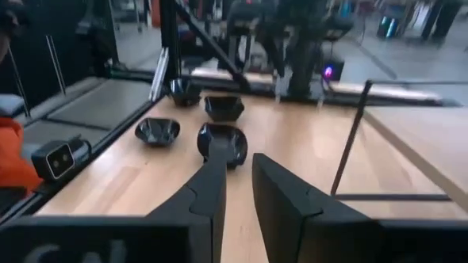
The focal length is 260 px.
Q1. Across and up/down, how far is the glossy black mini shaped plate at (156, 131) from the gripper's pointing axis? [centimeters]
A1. left: 12.2 / down: 12.7

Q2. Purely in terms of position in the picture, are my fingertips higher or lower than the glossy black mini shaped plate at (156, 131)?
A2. lower

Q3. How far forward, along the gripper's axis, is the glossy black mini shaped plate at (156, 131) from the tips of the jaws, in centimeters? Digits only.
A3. 36.2

